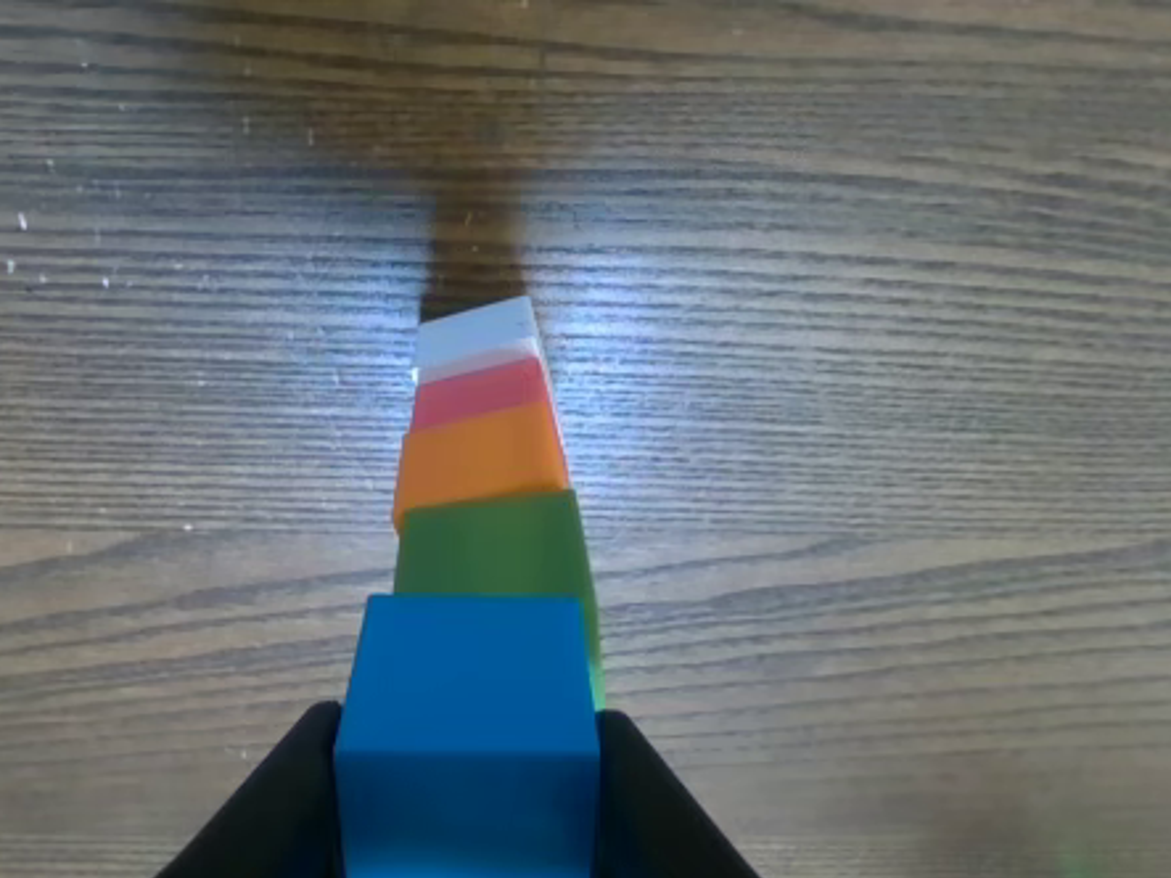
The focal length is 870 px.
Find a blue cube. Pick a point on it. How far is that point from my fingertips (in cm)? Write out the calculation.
Where the fingertips would meet: pixel (477, 751), depth: about 9.9 cm
Blue cube: pixel (469, 755), depth: about 7.9 cm
Ahead = object depth - fingertip depth = 7.9 - 9.9 = -2.0 cm
Right of the fingertips: about -0.1 cm
Down from the fingertips: about -0.6 cm
Straight-line distance = sqrt(ahead^2 + right^2 + down^2) = sqrt((-2.0)^2 + (-0.1)^2 + (-0.6)^2) = 2.1 cm
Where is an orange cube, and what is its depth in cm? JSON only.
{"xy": [506, 448], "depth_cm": 14.5}
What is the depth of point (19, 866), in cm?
29.1
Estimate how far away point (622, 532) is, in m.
0.224
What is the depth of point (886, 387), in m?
0.204
